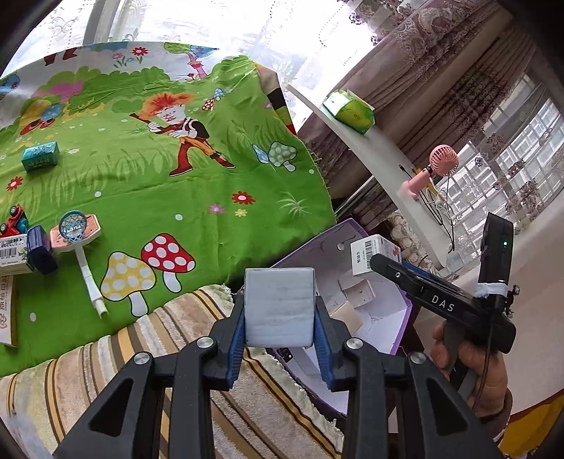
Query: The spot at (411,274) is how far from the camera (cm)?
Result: 16.7
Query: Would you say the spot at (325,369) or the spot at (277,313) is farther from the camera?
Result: spot at (277,313)
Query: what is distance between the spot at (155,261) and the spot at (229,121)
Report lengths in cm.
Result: 28.8
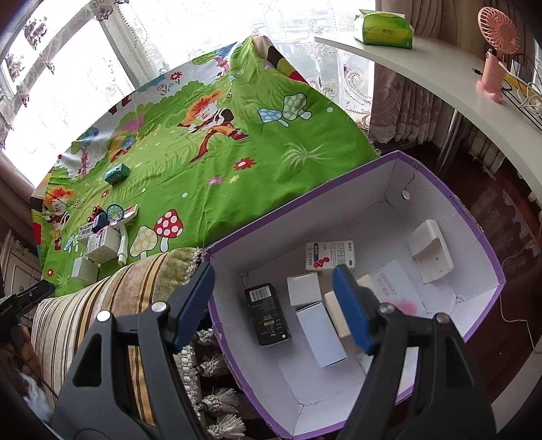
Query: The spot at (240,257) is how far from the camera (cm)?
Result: 27.1
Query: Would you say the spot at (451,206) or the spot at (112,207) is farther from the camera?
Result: spot at (112,207)
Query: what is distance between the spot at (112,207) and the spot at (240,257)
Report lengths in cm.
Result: 23.6
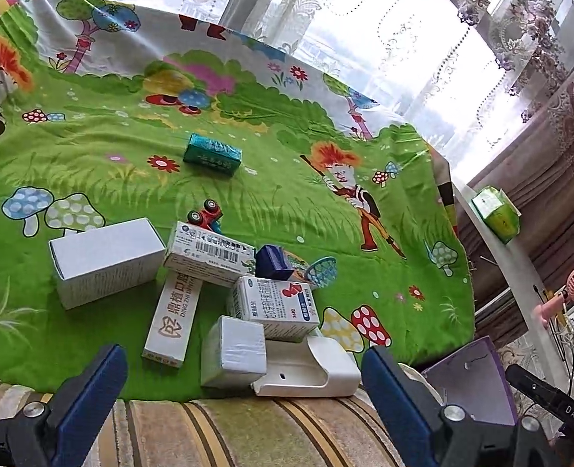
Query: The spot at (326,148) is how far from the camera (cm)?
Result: 59.3
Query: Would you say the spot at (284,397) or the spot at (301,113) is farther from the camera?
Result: spot at (301,113)
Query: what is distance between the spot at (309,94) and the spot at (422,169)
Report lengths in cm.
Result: 28.6
